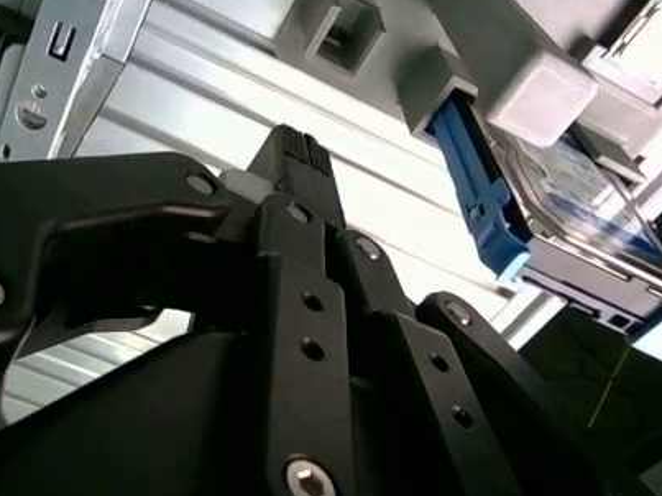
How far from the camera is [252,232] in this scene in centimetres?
11.9

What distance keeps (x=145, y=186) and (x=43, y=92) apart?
0.103 meters

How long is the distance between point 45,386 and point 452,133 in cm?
37.0

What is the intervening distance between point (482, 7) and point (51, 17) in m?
0.186

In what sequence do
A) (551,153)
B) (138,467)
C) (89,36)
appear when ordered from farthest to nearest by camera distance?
(551,153), (89,36), (138,467)

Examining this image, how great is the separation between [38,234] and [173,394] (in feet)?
0.091

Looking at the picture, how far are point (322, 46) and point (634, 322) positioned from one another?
7.26 inches

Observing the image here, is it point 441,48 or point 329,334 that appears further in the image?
point 441,48

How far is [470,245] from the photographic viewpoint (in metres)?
0.441

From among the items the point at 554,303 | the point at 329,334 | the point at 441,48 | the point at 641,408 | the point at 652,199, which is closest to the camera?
the point at 329,334

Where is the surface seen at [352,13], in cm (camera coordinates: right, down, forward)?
(1.1, -12.0, 32.9)

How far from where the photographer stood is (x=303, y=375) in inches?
3.15

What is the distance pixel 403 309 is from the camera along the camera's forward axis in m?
0.117

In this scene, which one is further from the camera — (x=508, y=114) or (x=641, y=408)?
(x=641, y=408)

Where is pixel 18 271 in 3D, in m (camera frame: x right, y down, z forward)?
(-0.037, 0.003, 0.074)

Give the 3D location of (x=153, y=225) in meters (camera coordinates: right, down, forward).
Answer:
(-0.028, -0.004, 0.101)

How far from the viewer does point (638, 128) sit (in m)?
0.384

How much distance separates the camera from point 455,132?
31.5cm

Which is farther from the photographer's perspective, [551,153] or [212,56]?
[212,56]

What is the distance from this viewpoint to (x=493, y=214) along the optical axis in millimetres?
255

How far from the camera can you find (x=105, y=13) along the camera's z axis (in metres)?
0.172

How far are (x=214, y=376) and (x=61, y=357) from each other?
0.440 metres

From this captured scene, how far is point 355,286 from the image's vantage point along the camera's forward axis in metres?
0.116
